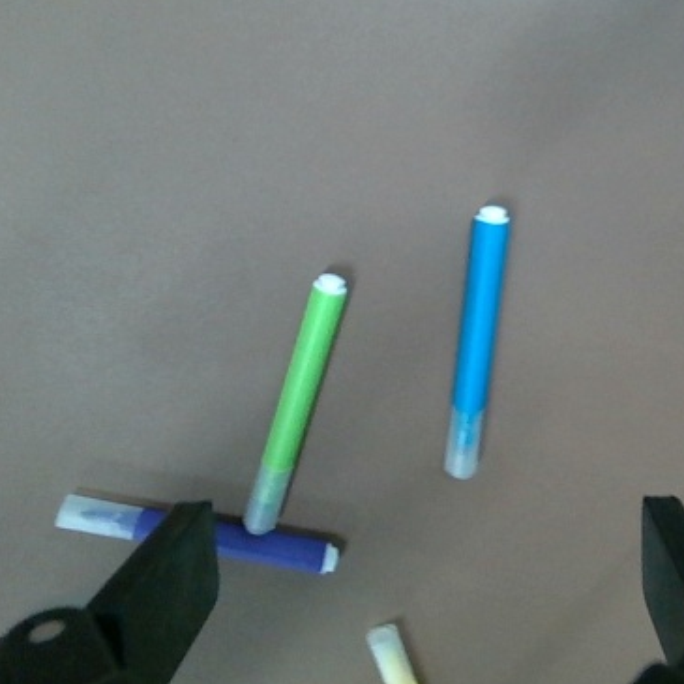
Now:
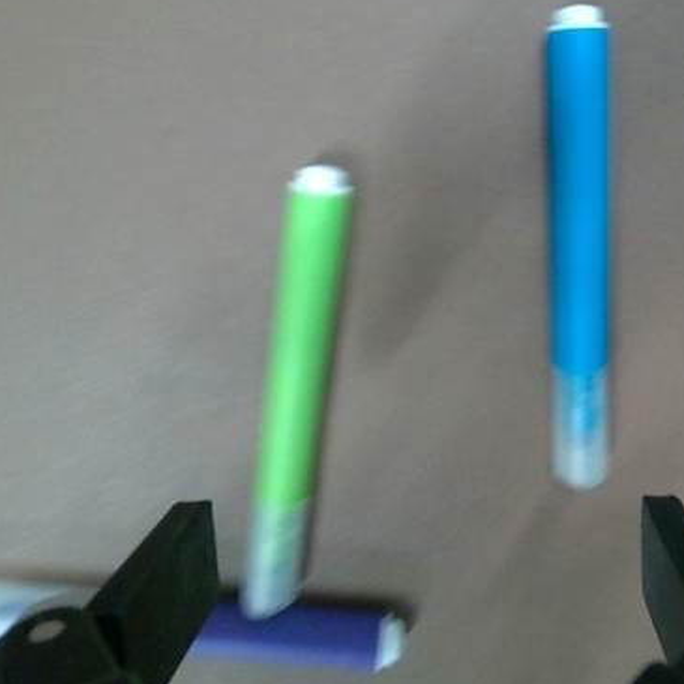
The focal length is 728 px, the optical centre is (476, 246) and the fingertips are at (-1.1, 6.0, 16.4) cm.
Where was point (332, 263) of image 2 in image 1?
[328, 334]
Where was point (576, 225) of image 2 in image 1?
[475, 329]
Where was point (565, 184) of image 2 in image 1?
[472, 306]
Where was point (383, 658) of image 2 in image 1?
[325, 568]
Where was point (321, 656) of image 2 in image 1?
[286, 563]
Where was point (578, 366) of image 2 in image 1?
[466, 408]
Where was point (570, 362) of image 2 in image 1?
[462, 405]
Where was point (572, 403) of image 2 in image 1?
[460, 429]
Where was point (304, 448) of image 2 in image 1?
[296, 437]
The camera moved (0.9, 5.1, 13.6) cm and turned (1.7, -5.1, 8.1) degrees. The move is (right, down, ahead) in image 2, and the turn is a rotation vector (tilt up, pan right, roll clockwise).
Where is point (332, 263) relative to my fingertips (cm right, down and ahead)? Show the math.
Same point in image 1: (328, 334)
Lens distortion: small
With the camera's turn undone = (328, 334) rotated by (-1.7, 5.1, -8.1) degrees = (409, 370)
Shift in y = 370 - 263 = 107 px
Pixels from centre = 370 - 246 = 124 px
Depth = (focal length * move down - pixels from centre * move ahead) / shift = (728 * 5.1 - 124 * 13.6) / 107 = (3712.8 - 1686.4) / 107 = 2026.4 / 107 = 18.9 cm
Right of the camera = (x - centre x) * depth / focal length = (332 - 476) * 18.9 / 728 = -3.7 cm
Down from the camera = (y - centre y) * depth / focal length = (263 - 246) * 18.9 / 728 = 0.4 cm
From the fingertips = (right, down, depth) - fingertips = (-3.7, 0.4, 18.9) - (-1.1, 6.0, 16.4) = (-2.6, -5.6, 2.5) cm
Would closing now pinch that exact spot? no
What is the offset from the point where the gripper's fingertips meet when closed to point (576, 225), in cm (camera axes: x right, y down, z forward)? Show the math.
Same point in image 1: (475, 329)
Lens distortion: small
With the camera's turn undone = (475, 329) rotated by (-1.7, 5.1, -8.1) degrees = (553, 346)
Shift in y = 346 - 225 = 121 px
Pixels from centre = 346 - 246 = 100 px
Depth = (focal length * move down - pixels from centre * move ahead) / shift = (728 * 5.1 - 100 * 13.6) / 121 = (3712.8 - 1360) / 121 = 2352.8 / 121 = 19.4 cm
Right of the camera = (x - centre x) * depth / focal length = (576 - 476) * 19.4 / 728 = 2.7 cm
Down from the camera = (y - centre y) * depth / focal length = (225 - 246) * 19.4 / 728 = -0.6 cm
From the fingertips = (right, down, depth) - fingertips = (2.7, -0.6, 19.4) - (-1.1, 6.0, 16.4) = (3.8, -6.6, 3.0) cm
Would closing now pinch that exact spot? no
